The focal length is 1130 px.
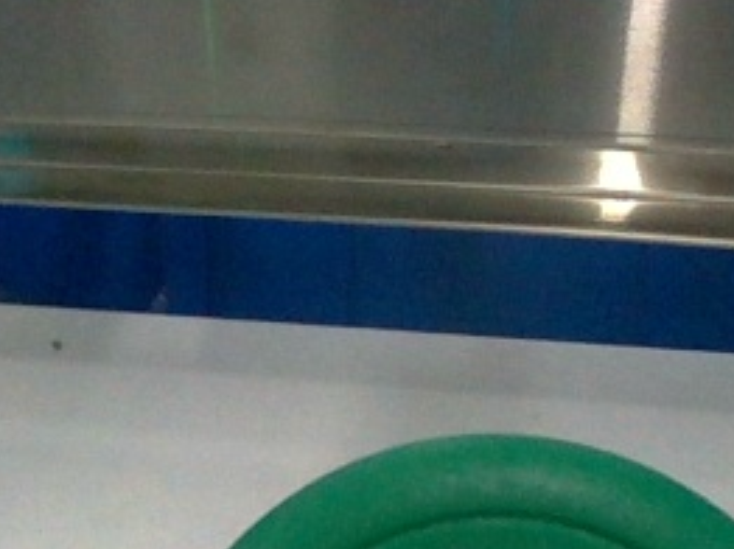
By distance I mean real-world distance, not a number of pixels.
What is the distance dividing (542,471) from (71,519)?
36.5cm

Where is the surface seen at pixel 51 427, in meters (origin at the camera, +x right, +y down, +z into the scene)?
(-0.126, 0.061, 0.441)

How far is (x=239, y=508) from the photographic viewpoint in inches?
15.82

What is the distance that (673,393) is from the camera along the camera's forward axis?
1.457 feet

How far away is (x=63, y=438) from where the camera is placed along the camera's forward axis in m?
0.435

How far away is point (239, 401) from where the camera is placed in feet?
1.474

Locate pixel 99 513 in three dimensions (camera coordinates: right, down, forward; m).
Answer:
(-0.099, 0.088, 0.402)

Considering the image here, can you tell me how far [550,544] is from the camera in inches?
2.51

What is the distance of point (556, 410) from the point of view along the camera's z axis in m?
0.437

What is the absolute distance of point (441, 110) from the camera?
38.1 centimetres

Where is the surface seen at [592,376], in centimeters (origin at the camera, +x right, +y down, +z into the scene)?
(9.2, 4.2, 45.3)

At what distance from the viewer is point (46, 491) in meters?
0.413

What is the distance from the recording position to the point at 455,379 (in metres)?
0.454
